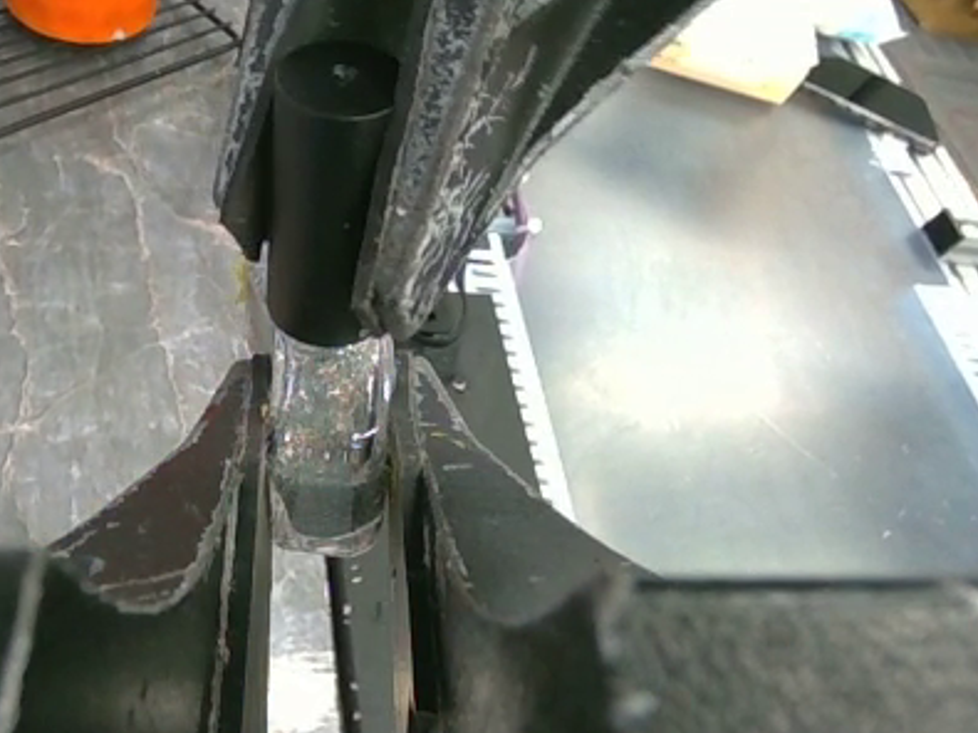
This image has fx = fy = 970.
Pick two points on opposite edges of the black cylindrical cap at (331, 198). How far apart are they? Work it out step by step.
True size ≈ 3.7 cm
Endpoints: (327, 345), (336, 43)
Size in pixels = √((336 − 327)² + (345 − 43)²) = 302 px
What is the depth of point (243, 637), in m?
0.103
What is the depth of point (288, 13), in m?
0.104
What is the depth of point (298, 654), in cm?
41.2
